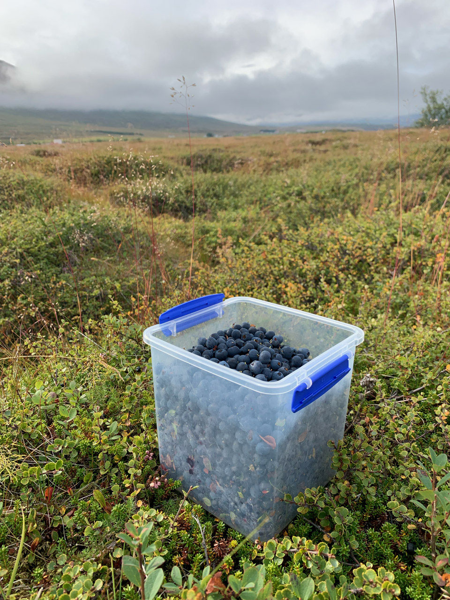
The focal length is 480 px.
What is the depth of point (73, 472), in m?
0.476
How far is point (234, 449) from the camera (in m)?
0.395
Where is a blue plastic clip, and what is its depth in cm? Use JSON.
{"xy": [190, 310], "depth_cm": 49.4}
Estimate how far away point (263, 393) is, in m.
0.360
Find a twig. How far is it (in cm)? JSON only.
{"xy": [202, 539], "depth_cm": 39.5}
